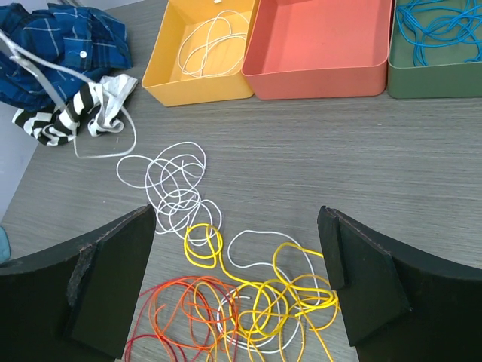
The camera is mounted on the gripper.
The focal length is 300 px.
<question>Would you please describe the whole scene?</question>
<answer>A gripper's two dark fingers reach over a grey wood-grain surface where white, yellow and red cords lie in loose tangles. Three colored containers stand along the far side, two of them with cords inside. Some bunched-up patterned fabric lies in the far left corner.</answer>
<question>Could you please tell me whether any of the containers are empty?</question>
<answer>Yes, the red container in the middle looks empty.</answer>
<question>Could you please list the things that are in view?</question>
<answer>I can see loose white, yellow and red cords, a yellow, a red and a green container, white cord and blue cord inside two of them, dark blue checked fabric, black-and-white patterned fabric, and the dark gripper fingers.</answer>
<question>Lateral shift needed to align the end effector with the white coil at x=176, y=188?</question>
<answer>9.8 cm left</answer>
